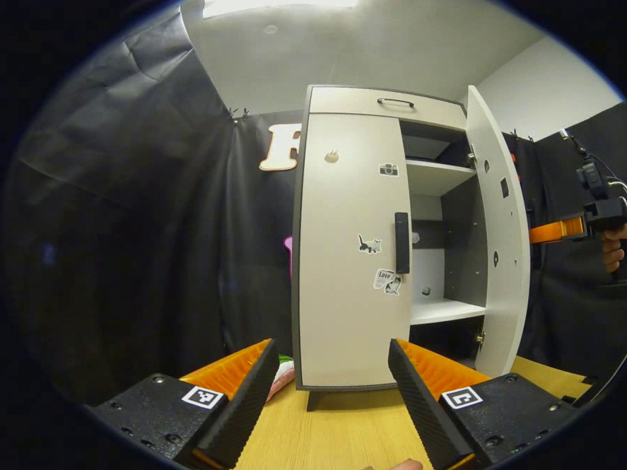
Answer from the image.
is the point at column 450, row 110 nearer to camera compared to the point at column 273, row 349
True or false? False.
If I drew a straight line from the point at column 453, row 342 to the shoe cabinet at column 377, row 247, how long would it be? Roughly 21.4 inches in a straight line.
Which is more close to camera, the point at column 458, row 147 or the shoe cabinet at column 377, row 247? Pretty sure it's the shoe cabinet at column 377, row 247.
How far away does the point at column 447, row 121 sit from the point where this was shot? It's 20.5 inches away.
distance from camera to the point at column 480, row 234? Depth: 19.9 inches.
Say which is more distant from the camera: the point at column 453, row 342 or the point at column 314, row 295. The point at column 453, row 342 is further away.
